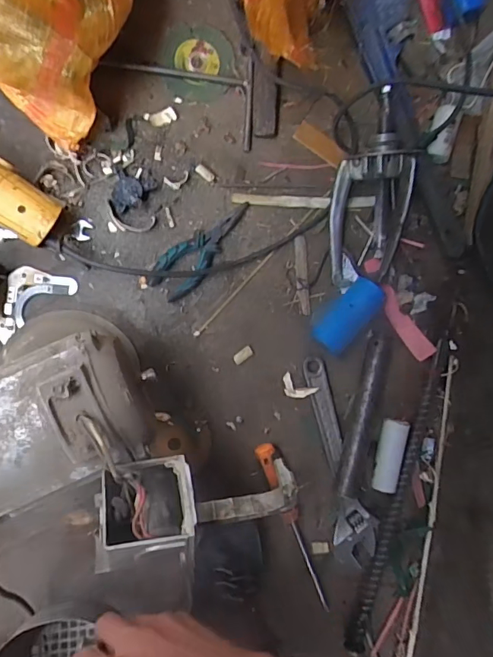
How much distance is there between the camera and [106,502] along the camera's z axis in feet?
1.39

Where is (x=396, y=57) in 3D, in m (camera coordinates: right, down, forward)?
(0.207, -0.373, 0.639)

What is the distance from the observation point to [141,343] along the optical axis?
0.61 metres

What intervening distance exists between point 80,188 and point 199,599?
1.736ft

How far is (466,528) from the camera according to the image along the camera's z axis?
589 mm

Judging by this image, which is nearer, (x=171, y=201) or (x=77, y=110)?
(x=77, y=110)

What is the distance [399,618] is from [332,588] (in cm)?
11.3

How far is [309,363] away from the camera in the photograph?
25.17 inches

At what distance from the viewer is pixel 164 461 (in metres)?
0.45

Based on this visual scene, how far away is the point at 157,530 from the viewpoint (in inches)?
16.22

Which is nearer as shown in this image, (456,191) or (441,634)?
(441,634)

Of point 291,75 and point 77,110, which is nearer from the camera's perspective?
point 77,110

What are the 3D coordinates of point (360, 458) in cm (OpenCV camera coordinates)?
(15.4, 17.5, 62.3)

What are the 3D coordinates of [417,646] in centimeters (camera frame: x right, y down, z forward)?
(24.1, 44.9, 65.5)

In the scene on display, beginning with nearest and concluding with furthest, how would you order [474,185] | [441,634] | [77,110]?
[77,110]
[441,634]
[474,185]

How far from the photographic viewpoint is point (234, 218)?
0.61m

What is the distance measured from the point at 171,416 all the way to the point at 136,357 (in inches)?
3.56

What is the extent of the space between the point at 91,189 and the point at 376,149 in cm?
36.4

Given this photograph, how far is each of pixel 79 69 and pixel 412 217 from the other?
18.70 inches

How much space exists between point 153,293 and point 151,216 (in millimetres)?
100

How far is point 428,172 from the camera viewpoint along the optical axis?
0.68 metres

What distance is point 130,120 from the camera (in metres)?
0.60

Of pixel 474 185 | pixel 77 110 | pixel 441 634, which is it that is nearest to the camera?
pixel 77 110
